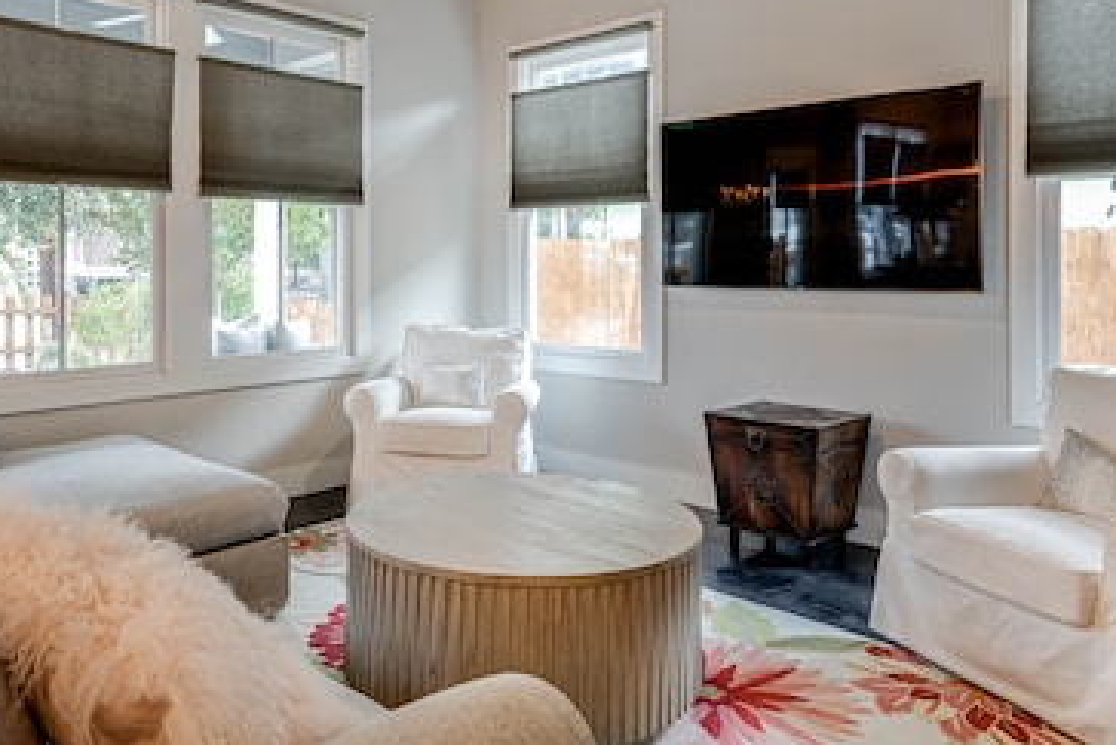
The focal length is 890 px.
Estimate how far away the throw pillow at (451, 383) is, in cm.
445.9
